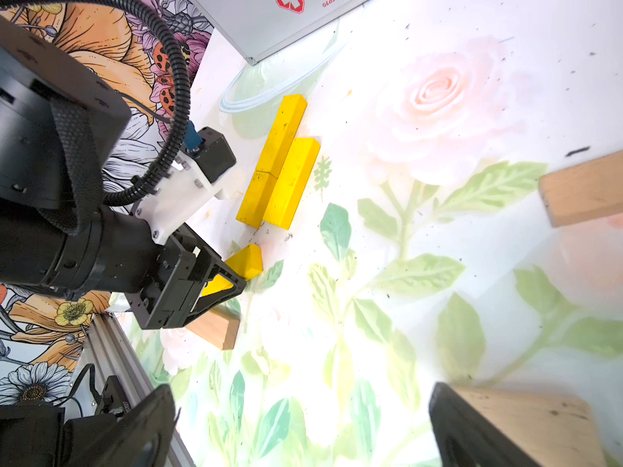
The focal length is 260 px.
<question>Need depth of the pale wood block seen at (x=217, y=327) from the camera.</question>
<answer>0.275m or so.</answer>
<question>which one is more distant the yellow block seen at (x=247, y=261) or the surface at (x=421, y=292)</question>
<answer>The yellow block seen at (x=247, y=261) is the more distant one.</answer>
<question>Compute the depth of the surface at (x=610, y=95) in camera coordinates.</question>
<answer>Looks like 0.156m.</answer>
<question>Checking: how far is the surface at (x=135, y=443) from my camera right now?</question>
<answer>Approximately 0.068m.</answer>
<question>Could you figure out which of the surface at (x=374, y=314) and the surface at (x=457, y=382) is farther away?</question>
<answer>The surface at (x=374, y=314) is further.</answer>
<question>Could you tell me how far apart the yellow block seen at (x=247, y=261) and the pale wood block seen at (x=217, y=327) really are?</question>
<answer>Roughly 0.074m.</answer>
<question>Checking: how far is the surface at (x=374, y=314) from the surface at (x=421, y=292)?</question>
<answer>Straight line: 0.037m.</answer>
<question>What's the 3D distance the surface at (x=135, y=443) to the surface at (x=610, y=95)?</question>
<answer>Approximately 0.263m.</answer>
